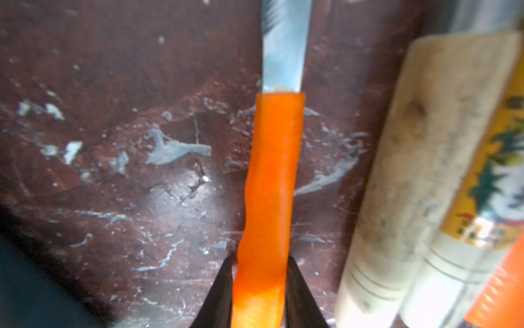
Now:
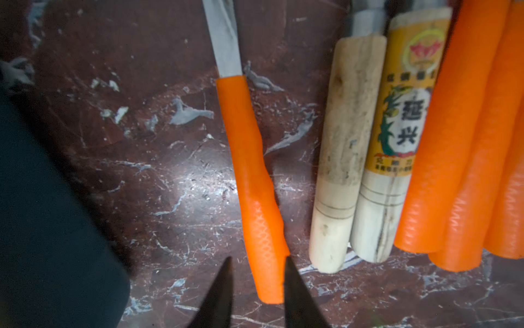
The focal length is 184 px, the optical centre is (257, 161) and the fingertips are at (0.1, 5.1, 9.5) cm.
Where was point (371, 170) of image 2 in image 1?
[448, 233]
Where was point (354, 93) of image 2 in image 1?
[449, 135]
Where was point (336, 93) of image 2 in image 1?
[411, 129]
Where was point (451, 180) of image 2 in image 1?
out of view
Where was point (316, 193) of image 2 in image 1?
[352, 249]
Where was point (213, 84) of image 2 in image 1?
[209, 106]
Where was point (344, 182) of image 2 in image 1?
[405, 259]
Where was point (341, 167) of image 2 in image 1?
[404, 239]
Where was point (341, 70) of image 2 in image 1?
[425, 93]
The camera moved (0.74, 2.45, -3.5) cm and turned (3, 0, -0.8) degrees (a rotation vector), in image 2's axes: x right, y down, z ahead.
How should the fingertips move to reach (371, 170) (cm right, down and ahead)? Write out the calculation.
Same point in image 1: (448, 233)
Lens distortion: small
Without the rotation = (448, 233) rotated by (-3, 0, 0.8) degrees = (451, 247)
Shift in x = 451 - 371 = 80 px
Pixels from centre = 451 - 257 = 194 px
Depth = (focal length · move right - pixels from centre · move ahead) / shift = (184 · 0.74 - 194 · (-3.5)) / 80 = (136.16 - (-679)) / 80 = 815.16 / 80 = 10.2 cm
Right of the camera = (x - centre x) · depth / focal length = (371 - 257) · 10.2 / 184 = 6.3 cm
Down from the camera = (y - centre y) · depth / focal length = (170 - 161) · 10.2 / 184 = 0.5 cm
Offset = (right, down, depth) - fingertips = (6.3, 0.5, 10.2) - (0.1, 5.1, 9.5) = (6.2, -4.6, 0.7) cm
Between the fingers? no
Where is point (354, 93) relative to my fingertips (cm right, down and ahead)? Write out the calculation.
Same point in image 1: (449, 135)
Lens distortion: small
Without the rotation = (449, 135) rotated by (-3, 0, 0.8) degrees = (448, 147)
Shift in x = 448 - 354 = 94 px
Pixels from centre = 448 - 257 = 191 px
Depth = (focal length · move right - pixels from centre · move ahead) / shift = (184 · 0.74 - 191 · (-3.5)) / 94 = (136.16 - (-668.5)) / 94 = 804.66 / 94 = 8.6 cm
Right of the camera ≈ 4.5 cm
Down from the camera ≈ -2.9 cm
Offset = (right, down, depth) - fingertips = (4.5, -2.9, 8.6) - (0.1, 5.1, 9.5) = (4.4, -8.0, -0.9) cm
Between the fingers? no
